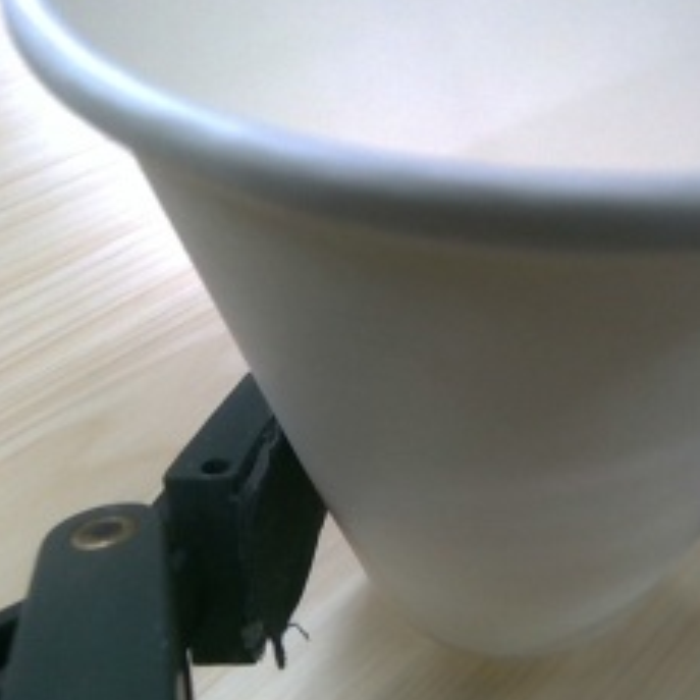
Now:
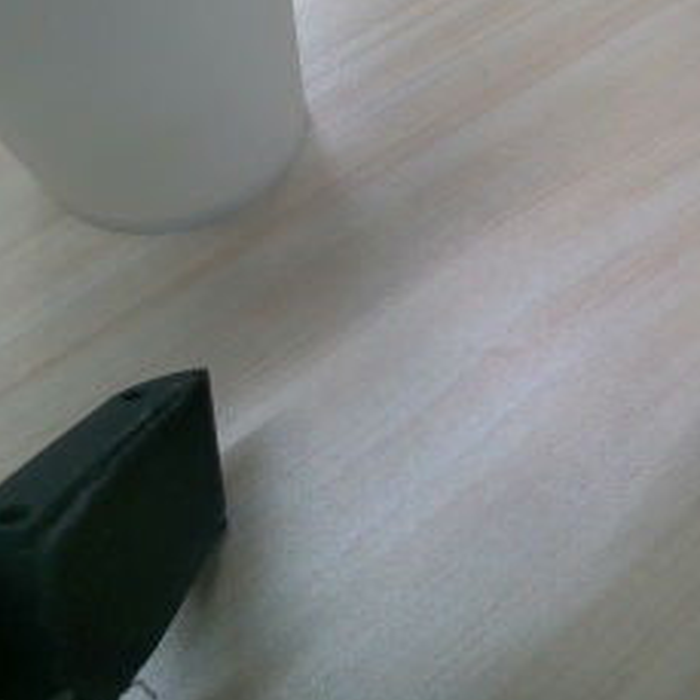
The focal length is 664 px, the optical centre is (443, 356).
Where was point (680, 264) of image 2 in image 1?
out of view
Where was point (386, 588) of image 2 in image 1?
out of view
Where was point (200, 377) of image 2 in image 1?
on the gripper
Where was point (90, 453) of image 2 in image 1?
on the gripper
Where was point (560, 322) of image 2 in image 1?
out of view
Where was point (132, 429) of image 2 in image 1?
on the gripper
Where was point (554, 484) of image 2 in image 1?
out of view
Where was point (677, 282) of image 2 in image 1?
out of view
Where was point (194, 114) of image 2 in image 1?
out of view
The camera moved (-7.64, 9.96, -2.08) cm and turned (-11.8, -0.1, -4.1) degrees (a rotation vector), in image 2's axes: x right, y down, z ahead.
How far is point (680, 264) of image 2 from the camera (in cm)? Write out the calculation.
Same point in image 1: out of view, so can't triangulate
Estimated depth ≈ 12.4 cm
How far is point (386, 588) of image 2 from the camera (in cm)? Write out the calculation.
Same point in image 1: out of view, so can't triangulate
Estimated depth ≈ 9.8 cm
